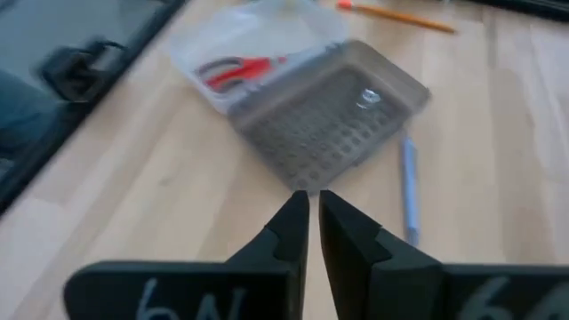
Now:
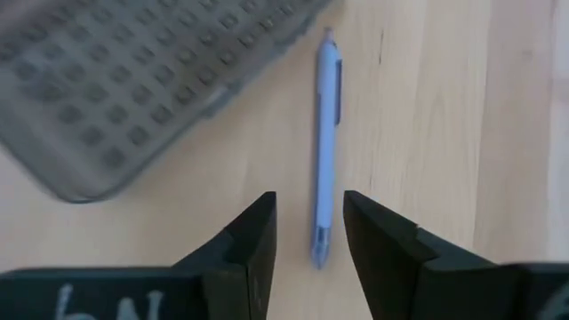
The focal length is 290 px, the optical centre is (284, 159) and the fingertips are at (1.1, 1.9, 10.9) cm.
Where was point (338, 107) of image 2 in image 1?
[415, 172]
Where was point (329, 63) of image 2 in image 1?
[409, 148]
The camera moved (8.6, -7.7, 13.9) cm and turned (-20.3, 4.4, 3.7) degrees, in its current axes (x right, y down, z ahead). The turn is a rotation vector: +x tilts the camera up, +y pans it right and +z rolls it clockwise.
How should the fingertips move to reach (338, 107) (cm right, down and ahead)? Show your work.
Match in image 1: (415, 172)
Lens distortion: small
Corrected for the turn = (415, 172) rotated by (20.3, -4.4, -3.7) degrees = (392, 59)
Parallax in x = 392 - 338 = 54 px
Pixels from centre = 392 - 284 = 108 px
Depth = (focal length · move right - pixels from centre · move ahead) / parallax = (290 · 8.6 - 108 · 13.9) / 54 = (2494 - 1501.2) / 54 = 992.8 / 54 = 18.4 cm
Right of the camera = (x - centre x) · depth / focal length = (338 - 284) · 18.4 / 290 = 3.4 cm
Down from the camera = (y - centre y) · depth / focal length = (107 - 159) · 18.4 / 290 = -3.3 cm
Offset = (right, down, depth) - fingertips = (3.4, -3.3, 18.4) - (1.1, 1.9, 10.9) = (2.3, -5.2, 7.5) cm
Between the fingers? no
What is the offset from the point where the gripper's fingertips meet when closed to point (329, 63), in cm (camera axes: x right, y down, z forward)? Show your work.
Match in image 1: (409, 148)
Lens distortion: small
Corrected for the turn = (409, 148) rotated by (20.3, -4.4, -3.7) degrees = (388, 33)
Parallax in x = 388 - 329 = 59 px
Pixels from centre = 388 - 284 = 104 px
Depth = (focal length · move right - pixels from centre · move ahead) / parallax = (290 · 8.6 - 104 · 13.9) / 59 = (2494 - 1445.6) / 59 = 1048.4 / 59 = 17.8 cm
Right of the camera = (x - centre x) · depth / focal length = (329 - 284) · 17.8 / 290 = 2.8 cm
Down from the camera = (y - centre y) · depth / focal length = (63 - 159) · 17.8 / 290 = -5.9 cm
Offset = (right, down, depth) - fingertips = (2.8, -5.9, 17.8) - (1.1, 1.9, 10.9) = (1.7, -7.8, 6.9) cm
Between the fingers? no
